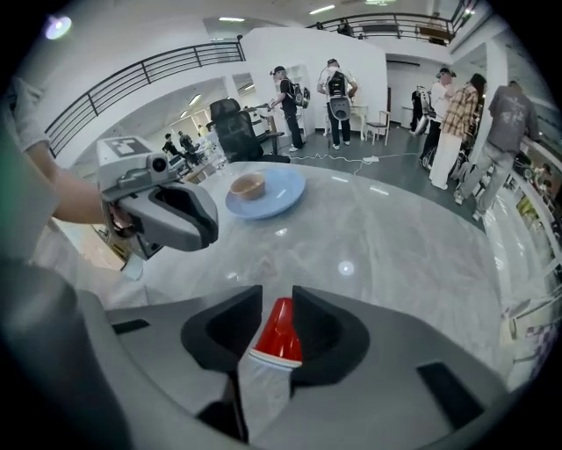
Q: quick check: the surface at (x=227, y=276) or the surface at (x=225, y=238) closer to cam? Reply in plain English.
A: Depth-wise, of the surface at (x=227, y=276) and the surface at (x=225, y=238), the nearer is the surface at (x=227, y=276).
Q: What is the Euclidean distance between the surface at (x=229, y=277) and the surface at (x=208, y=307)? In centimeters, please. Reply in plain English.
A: The vector from the surface at (x=229, y=277) to the surface at (x=208, y=307) has a length of 22.4 centimeters.
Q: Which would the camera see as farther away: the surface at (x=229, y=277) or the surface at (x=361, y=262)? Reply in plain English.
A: In this photo, of the surface at (x=229, y=277) and the surface at (x=361, y=262), the more distant one is the surface at (x=229, y=277).
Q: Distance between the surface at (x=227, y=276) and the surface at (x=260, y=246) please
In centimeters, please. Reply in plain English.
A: Straight-line distance, the surface at (x=227, y=276) to the surface at (x=260, y=246): 9.7 centimeters.
